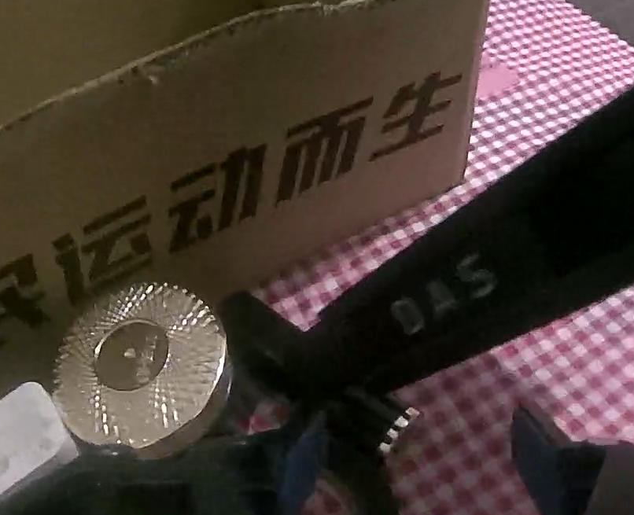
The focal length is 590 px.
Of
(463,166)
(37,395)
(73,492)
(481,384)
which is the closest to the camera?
(73,492)

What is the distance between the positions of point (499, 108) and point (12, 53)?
281 millimetres

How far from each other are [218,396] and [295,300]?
0.225 feet

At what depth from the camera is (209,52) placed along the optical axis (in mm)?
148

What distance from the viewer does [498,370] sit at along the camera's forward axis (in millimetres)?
197

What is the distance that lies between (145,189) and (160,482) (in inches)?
3.95

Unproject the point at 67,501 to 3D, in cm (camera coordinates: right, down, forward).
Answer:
(-4.1, 3.8, 8.3)

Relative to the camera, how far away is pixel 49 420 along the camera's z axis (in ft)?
0.499

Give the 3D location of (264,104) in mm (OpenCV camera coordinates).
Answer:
(-16, -45, 171)

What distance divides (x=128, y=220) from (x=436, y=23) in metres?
0.115

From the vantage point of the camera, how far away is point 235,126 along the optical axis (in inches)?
6.74

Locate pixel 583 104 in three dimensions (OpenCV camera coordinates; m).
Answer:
(0.144, -0.086, 0.293)

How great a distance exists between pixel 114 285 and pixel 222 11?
233 millimetres

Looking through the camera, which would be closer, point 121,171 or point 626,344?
point 121,171

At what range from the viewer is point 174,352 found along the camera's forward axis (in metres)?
0.166

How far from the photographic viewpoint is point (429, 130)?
0.217m

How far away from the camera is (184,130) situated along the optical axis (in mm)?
162

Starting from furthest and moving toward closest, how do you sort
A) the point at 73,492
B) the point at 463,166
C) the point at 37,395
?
the point at 463,166, the point at 37,395, the point at 73,492

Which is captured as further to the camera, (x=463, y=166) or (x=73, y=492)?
(x=463, y=166)

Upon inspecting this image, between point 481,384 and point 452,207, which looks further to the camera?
point 452,207

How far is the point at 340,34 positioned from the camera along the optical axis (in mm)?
164

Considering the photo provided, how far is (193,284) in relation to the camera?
209 millimetres

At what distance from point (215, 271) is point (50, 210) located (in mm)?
71
